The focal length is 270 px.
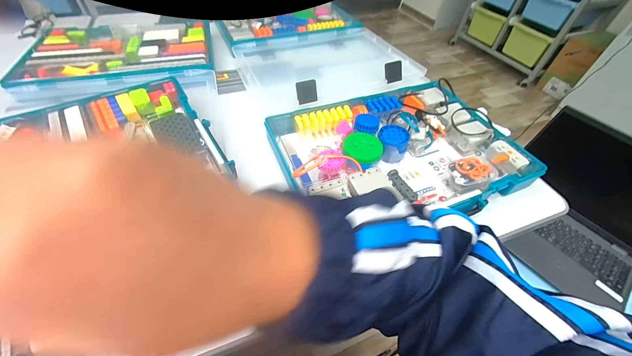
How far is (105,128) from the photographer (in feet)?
1.258

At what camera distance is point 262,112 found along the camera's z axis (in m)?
0.498

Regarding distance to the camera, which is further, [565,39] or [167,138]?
[565,39]

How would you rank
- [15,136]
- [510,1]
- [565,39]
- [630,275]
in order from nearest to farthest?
[15,136] < [630,275] < [565,39] < [510,1]

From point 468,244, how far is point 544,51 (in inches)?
83.21

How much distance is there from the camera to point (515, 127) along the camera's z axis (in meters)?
1.584

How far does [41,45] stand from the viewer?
1.851ft

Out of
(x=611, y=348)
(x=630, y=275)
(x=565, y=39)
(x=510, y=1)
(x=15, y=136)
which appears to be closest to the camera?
(x=611, y=348)

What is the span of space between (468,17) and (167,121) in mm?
2471

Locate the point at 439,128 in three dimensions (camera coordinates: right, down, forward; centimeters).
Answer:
(20.9, -8.3, 44.9)

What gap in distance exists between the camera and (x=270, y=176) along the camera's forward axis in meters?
0.417

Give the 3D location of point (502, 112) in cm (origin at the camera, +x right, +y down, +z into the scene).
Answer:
(119.9, -42.3, 171.3)

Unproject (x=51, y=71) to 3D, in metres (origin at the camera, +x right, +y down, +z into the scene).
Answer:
(-0.496, -0.200, 0.499)

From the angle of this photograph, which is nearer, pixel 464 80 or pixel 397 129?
pixel 397 129

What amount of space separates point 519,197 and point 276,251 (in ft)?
1.687

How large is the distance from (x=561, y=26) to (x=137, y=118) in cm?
221.1

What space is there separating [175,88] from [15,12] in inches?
53.22

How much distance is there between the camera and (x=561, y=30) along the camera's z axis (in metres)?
1.544

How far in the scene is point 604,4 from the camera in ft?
5.059

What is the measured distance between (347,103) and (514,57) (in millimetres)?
2017

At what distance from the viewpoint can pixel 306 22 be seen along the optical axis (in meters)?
0.708

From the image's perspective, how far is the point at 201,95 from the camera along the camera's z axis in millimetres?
499

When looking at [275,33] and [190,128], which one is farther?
[275,33]
